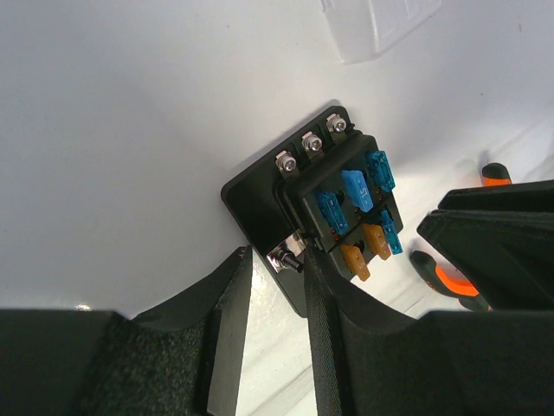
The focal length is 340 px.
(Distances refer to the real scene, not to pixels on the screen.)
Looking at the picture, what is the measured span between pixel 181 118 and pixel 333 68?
0.241 feet

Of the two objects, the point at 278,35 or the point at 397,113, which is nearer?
the point at 278,35

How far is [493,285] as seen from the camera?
0.466ft

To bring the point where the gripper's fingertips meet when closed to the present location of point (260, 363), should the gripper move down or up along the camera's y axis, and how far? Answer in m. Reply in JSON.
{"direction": "down", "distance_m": 0.062}

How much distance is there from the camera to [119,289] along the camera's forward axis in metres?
0.13

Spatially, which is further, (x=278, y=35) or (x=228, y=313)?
(x=278, y=35)

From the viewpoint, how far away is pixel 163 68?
0.384 ft

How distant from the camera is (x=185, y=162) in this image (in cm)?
13.0

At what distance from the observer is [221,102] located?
5.14 inches

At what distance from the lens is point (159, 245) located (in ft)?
0.44

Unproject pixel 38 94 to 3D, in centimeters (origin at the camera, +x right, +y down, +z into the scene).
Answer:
(-7.2, -3.5, 10.1)

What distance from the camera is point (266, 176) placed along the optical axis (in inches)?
5.66

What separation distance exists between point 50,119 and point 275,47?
8.5 centimetres

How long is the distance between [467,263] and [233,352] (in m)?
0.11

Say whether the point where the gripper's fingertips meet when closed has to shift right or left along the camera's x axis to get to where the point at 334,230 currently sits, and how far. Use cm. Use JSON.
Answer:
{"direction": "right", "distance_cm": 3.1}

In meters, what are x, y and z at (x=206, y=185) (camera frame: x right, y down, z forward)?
(-0.029, -0.010, 0.137)

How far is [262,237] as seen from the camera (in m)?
0.15

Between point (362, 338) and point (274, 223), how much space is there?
0.11 meters

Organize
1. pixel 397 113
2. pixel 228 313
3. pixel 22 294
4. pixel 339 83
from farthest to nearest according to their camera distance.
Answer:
1. pixel 397 113
2. pixel 339 83
3. pixel 22 294
4. pixel 228 313

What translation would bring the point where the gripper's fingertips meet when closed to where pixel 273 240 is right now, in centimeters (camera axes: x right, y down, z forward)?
(0.5, -0.4, 0.4)

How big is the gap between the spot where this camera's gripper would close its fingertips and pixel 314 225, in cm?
2.6

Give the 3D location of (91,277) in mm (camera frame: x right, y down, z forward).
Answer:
(-68, 25, 123)

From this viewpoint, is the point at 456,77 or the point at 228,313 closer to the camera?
the point at 228,313

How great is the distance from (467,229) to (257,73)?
0.11m

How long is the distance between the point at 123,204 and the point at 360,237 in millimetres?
102

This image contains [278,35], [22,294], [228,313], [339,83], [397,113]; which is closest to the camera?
[228,313]

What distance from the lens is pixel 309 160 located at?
150mm
